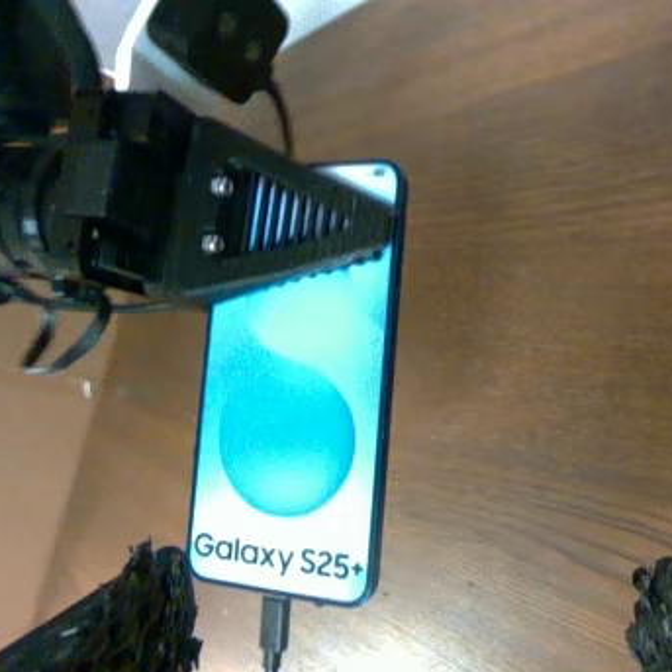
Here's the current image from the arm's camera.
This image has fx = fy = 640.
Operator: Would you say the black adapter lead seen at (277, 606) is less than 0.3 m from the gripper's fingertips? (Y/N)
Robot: Y
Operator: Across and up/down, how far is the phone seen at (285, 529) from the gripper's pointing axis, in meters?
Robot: 0.051 m to the left; 0.082 m down
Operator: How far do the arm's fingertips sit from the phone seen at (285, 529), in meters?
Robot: about 0.145 m
